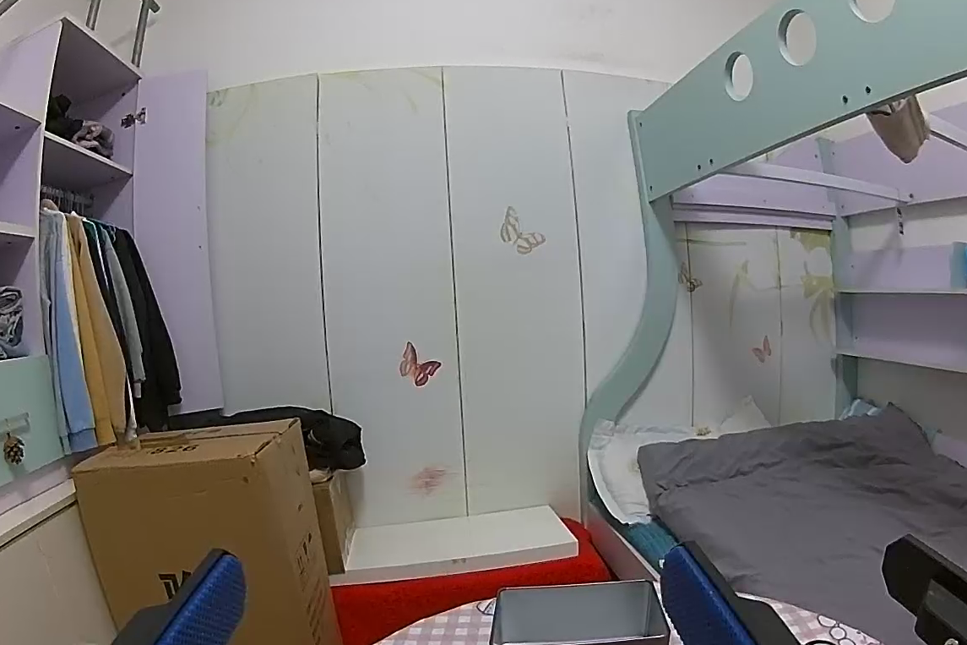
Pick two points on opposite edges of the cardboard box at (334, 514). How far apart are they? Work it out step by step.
True size ≈ 25.7 cm
Edges: (327, 472), (345, 569)
Apparent size = √((345 − 327)² + (569 − 472)²) = 99 px
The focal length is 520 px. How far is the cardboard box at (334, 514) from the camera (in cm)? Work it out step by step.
Distance from the camera = focal length × true size / apparent size = 520 × 25.7 / 99 = 135.0 cm
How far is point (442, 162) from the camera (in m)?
1.469
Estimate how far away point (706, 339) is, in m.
1.610
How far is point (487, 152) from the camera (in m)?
1.474
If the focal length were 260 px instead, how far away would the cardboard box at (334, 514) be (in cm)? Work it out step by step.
Distance from the camera = focal length × true size / apparent size = 260 × 25.7 / 99 = 67.5 cm
